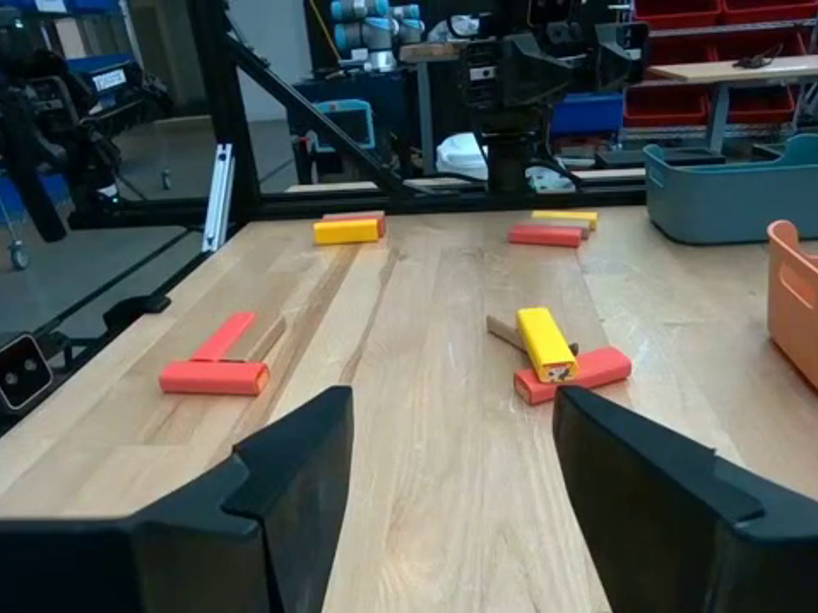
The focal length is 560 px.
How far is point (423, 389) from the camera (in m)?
0.378
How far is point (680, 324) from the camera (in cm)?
42.7
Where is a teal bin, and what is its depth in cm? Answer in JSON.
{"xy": [714, 202], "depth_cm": 53.1}
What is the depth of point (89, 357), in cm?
45.6
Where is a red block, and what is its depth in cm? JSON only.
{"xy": [527, 233], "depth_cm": 59.9}
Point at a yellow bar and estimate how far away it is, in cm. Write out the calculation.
Pixel: (344, 232)
Edge pixels: (315, 233), (377, 230)
Size in the image = √((377 - 315)² + (233 - 230)²) = 62 px
Actual size ≈ 7.3 cm
Depth = focal length × actual size / size in the image = 560 × 7.3 / 62 = 65.9 cm
